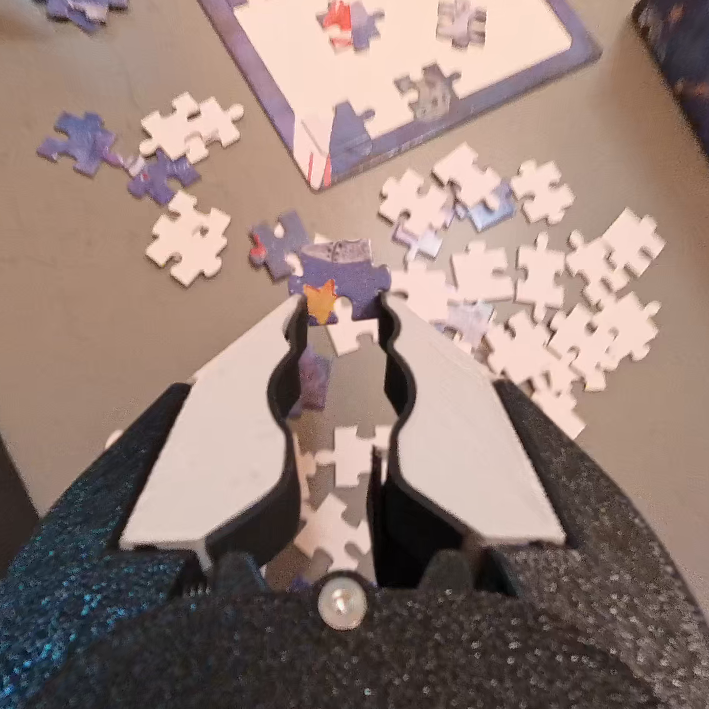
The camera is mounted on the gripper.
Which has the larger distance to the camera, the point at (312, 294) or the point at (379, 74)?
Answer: Comparing how far the point at (312, 294) and the point at (379, 74) are from the camera, the farther is the point at (379, 74).
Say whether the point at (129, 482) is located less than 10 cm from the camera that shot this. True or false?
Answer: true
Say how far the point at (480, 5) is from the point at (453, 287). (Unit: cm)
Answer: The point at (480, 5) and the point at (453, 287) sit about 19.0 cm from each other.
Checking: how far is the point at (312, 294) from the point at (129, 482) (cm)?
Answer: As the crow flies, the point at (312, 294) to the point at (129, 482) is 9.6 cm.
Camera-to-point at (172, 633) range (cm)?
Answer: The point at (172, 633) is at a depth of 5.0 cm.
